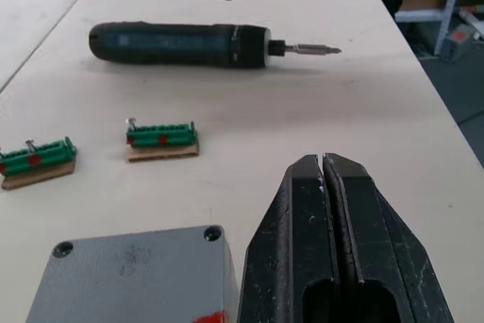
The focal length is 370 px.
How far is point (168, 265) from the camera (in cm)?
14.7
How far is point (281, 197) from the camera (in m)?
0.076
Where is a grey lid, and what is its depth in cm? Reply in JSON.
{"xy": [125, 297], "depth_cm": 13.7}
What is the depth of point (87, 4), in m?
0.470
